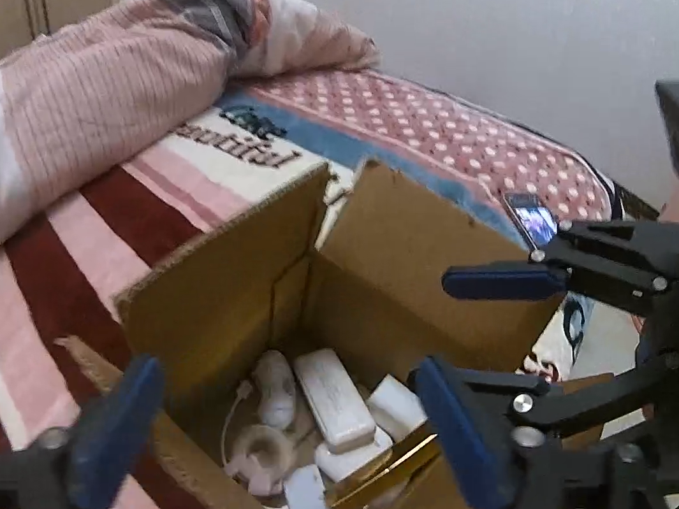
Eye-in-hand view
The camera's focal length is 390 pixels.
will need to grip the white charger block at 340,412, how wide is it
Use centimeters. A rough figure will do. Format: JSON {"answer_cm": 4}
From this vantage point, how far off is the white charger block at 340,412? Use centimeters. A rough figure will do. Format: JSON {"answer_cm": 25}
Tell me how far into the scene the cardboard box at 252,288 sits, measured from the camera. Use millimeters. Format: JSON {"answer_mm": 220}
